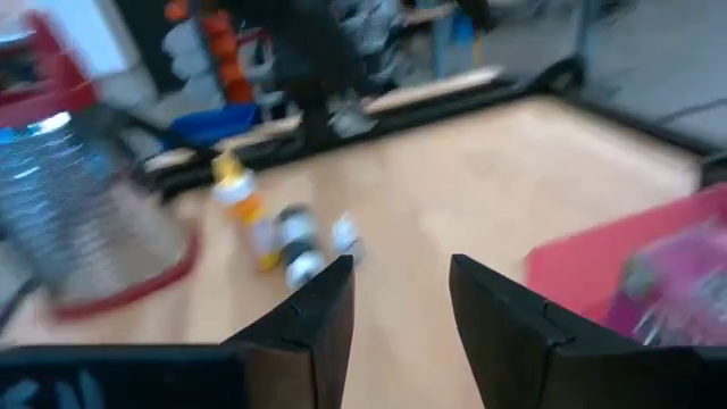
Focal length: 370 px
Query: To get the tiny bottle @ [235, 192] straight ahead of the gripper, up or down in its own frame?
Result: Down
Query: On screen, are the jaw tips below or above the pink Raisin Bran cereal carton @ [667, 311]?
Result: Above
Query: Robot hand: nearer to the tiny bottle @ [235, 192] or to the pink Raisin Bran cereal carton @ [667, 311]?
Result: The pink Raisin Bran cereal carton
